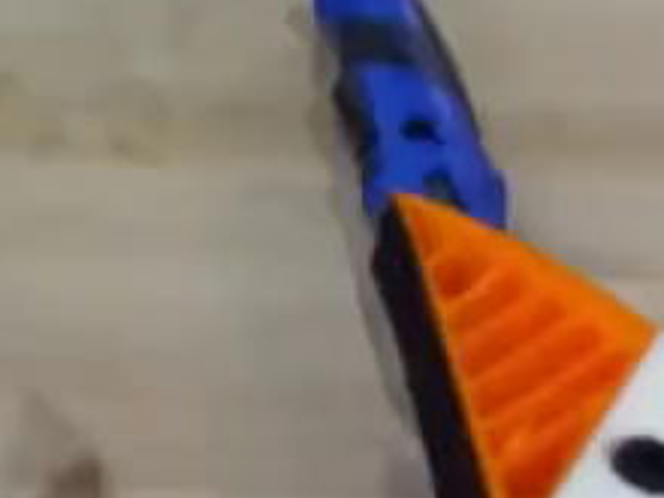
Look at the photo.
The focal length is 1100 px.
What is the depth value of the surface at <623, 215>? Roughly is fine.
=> Roughly 48 centimetres.
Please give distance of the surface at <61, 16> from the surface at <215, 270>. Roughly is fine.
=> Looks like 14 centimetres.
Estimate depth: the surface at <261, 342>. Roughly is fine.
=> That's 43 centimetres.
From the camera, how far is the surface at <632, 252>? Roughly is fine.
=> 48 centimetres or so.
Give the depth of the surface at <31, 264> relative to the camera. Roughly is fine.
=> It's 43 centimetres away.
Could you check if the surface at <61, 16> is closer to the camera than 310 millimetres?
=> no
